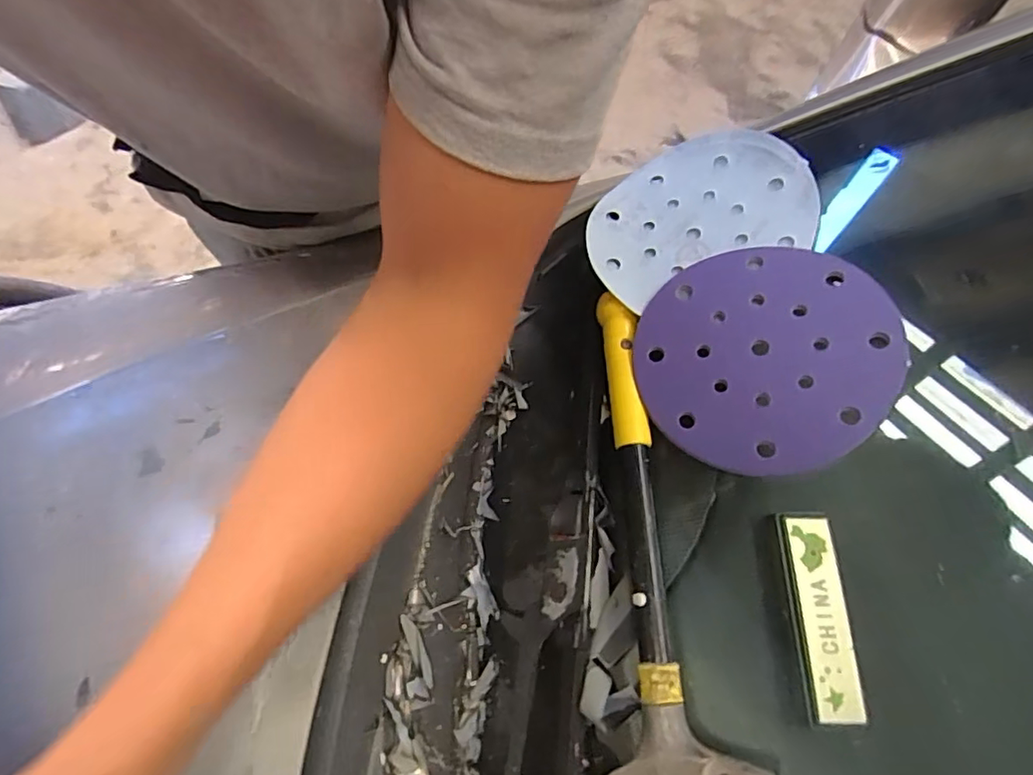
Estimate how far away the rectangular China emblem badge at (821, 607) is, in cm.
32.6
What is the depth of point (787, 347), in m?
0.33
